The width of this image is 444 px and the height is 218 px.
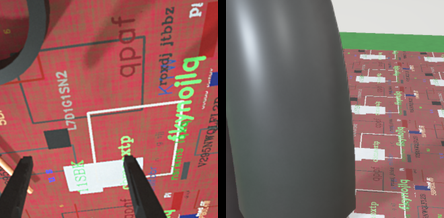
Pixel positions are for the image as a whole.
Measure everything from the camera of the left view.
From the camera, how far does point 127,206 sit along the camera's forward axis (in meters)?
0.274

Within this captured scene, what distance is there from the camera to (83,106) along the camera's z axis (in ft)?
0.582

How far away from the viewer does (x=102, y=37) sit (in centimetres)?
14.5

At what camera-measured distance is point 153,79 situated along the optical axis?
0.172m

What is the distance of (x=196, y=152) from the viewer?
0.760 ft

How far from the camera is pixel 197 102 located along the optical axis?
0.631ft

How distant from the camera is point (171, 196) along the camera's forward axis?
10.73 inches

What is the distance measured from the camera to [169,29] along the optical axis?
0.150 m
